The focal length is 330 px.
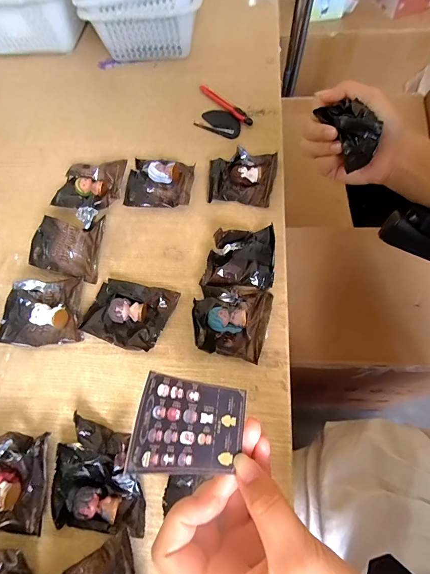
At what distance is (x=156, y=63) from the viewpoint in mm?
578

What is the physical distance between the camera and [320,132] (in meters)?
0.328

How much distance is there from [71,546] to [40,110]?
1.993 feet

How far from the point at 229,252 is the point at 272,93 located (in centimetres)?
32.0

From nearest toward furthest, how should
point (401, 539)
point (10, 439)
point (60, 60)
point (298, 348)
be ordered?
1. point (10, 439)
2. point (401, 539)
3. point (298, 348)
4. point (60, 60)

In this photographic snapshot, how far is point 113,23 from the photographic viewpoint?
0.521 m

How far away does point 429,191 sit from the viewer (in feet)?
1.068

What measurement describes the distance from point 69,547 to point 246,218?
38.1 centimetres

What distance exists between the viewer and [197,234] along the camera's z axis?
41.5 cm

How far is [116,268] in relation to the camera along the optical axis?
1.314 ft

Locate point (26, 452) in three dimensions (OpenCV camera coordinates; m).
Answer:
(-0.174, 0.154, 0.301)

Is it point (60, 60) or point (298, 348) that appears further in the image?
point (60, 60)

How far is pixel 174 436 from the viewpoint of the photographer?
16.4 cm

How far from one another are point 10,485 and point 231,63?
0.677m

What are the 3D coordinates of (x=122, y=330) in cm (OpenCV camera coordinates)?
(-10.2, 4.9, 36.2)

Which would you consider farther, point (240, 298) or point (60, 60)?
point (60, 60)

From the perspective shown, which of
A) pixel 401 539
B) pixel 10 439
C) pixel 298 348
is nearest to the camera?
pixel 10 439

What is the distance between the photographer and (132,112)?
21.14 inches

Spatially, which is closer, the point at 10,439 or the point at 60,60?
the point at 10,439

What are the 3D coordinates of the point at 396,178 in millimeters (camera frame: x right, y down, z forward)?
(178, -107, 327)

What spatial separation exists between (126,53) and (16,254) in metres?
0.413

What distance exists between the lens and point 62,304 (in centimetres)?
37.6

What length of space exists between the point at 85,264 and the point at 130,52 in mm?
419
